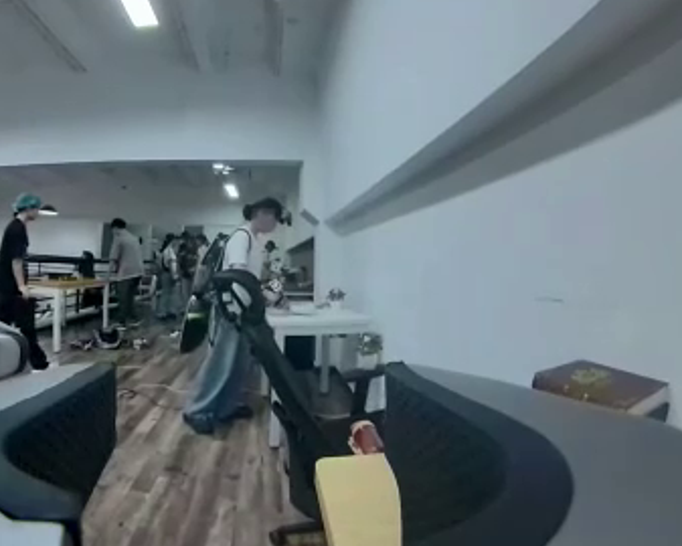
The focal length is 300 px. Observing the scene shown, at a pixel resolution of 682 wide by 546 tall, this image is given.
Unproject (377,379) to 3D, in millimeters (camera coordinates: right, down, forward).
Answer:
(216, 598, 1790)

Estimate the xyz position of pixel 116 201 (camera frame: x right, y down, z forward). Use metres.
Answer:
(-3.134, -0.941, 3.480)

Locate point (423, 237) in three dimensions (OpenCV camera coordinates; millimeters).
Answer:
(363, -147, 1369)

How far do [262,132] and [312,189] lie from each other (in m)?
0.718

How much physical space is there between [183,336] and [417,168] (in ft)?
5.465

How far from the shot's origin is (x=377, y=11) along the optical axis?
1182 millimetres

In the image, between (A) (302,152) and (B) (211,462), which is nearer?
(B) (211,462)

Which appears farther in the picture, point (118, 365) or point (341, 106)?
point (118, 365)

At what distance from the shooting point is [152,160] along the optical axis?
92.63 inches

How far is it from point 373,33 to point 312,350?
2399 millimetres

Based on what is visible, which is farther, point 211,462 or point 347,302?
point 347,302

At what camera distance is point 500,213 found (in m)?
0.915

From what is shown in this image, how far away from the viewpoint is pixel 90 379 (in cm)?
6.6

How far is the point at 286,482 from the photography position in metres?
1.390

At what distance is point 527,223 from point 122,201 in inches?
178.66

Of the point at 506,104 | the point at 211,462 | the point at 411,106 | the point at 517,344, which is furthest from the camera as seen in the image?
the point at 211,462

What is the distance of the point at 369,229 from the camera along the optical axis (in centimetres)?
201.0

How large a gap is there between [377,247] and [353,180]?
1.395 feet

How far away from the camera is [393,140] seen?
123.5 cm

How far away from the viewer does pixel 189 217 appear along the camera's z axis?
385.9 centimetres

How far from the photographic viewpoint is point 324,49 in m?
2.247

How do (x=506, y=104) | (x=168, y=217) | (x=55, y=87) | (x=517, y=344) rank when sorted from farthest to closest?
(x=168, y=217), (x=55, y=87), (x=517, y=344), (x=506, y=104)

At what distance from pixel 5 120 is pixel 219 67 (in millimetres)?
2643
